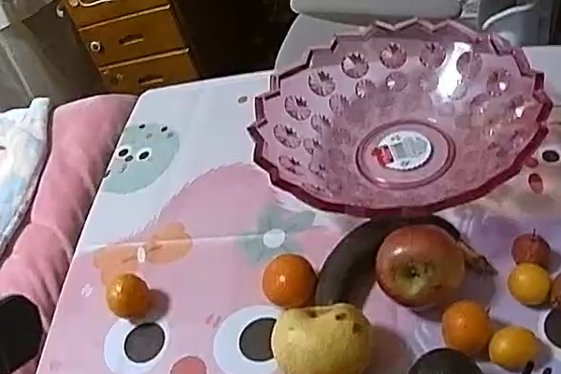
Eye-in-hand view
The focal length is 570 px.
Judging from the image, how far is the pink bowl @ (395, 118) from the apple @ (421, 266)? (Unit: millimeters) 232
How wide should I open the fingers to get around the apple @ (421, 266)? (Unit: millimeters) 68
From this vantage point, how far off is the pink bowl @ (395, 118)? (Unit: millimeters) 595
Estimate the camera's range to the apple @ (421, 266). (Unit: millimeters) 418
